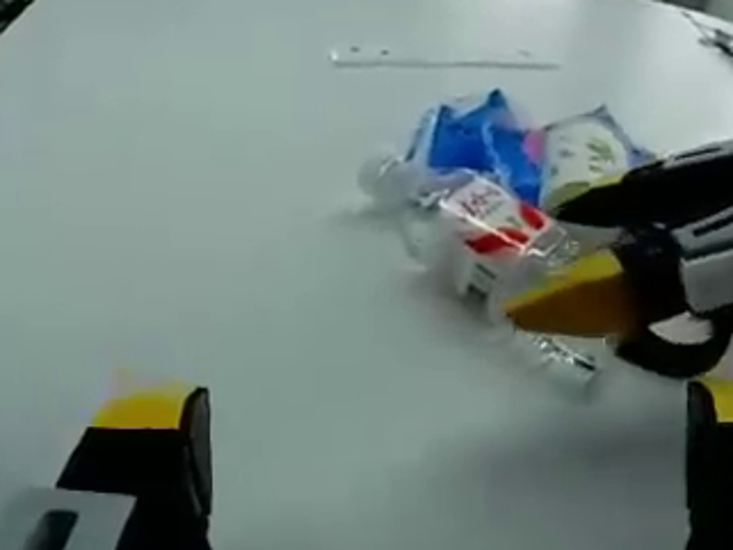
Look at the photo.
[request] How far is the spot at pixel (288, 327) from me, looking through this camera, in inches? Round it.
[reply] 10 in
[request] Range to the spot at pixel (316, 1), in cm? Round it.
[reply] 60 cm
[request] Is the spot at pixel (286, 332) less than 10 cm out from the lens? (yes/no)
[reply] No
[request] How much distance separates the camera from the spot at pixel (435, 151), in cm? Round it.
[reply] 35 cm
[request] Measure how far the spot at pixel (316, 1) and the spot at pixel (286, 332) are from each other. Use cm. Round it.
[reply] 55 cm
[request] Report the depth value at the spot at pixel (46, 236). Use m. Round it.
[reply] 0.26 m
